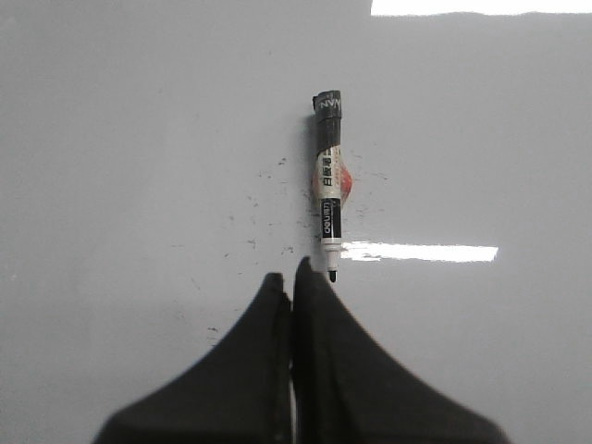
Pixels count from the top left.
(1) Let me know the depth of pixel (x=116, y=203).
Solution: Approx. 0.348 meters.
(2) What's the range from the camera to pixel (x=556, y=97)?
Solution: Approx. 0.354 meters.
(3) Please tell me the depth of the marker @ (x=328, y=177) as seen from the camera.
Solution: Approx. 0.322 meters.
